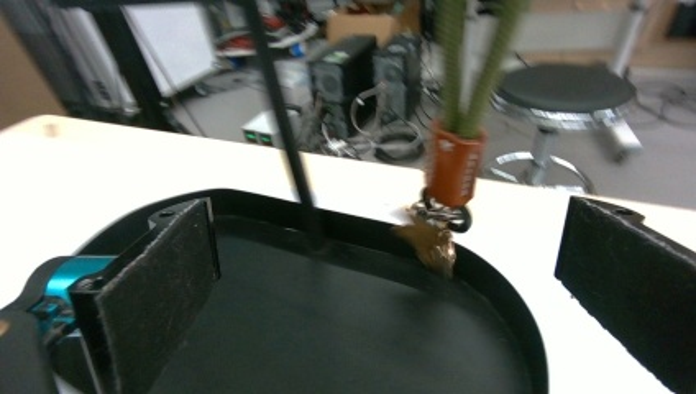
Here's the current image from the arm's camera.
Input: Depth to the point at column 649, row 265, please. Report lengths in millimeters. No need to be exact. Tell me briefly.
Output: About 68 mm.
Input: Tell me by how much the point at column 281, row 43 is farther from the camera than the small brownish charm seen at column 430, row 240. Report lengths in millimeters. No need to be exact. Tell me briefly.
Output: Roughly 2418 mm.
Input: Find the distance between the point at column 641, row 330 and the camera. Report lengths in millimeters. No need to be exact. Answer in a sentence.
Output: I'd estimate 71 mm.
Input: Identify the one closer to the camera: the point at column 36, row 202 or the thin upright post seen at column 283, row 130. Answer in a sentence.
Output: The thin upright post seen at column 283, row 130 sits closer.
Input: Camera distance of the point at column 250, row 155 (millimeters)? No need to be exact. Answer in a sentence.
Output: The camera is 380 mm from the point at column 250, row 155.
